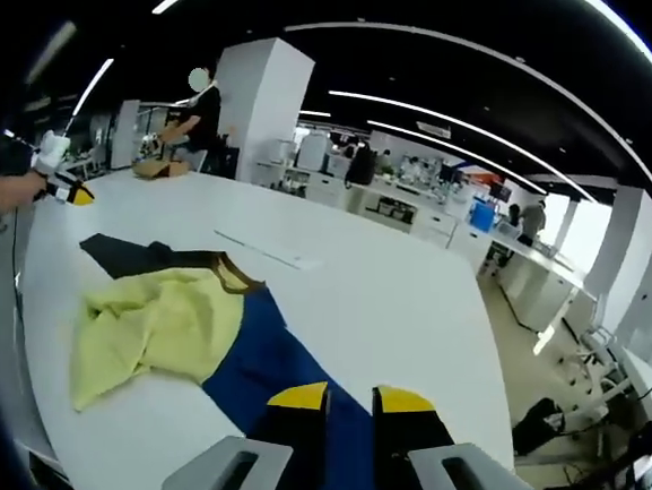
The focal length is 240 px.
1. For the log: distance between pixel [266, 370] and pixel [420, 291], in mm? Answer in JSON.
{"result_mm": 417}
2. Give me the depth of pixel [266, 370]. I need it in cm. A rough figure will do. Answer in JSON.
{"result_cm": 25}
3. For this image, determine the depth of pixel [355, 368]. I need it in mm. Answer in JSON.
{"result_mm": 290}
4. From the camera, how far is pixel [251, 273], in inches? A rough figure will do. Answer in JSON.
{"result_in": 18}
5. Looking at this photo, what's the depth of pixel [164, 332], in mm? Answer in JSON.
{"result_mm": 239}
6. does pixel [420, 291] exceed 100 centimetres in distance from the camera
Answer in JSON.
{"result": false}
